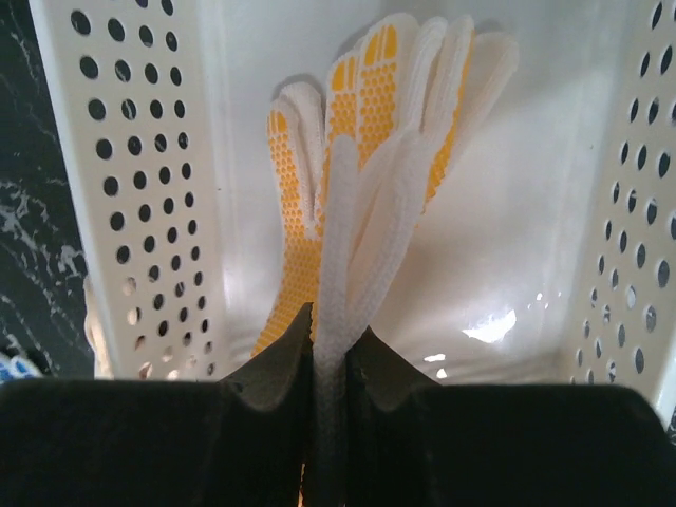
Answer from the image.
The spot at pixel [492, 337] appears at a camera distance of 8.9 inches.
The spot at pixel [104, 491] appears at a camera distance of 1.1 inches.
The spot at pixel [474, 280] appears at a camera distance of 8.5 inches.
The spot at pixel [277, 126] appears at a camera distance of 7.2 inches.
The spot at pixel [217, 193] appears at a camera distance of 9.1 inches.
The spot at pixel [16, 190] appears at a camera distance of 11.2 inches.
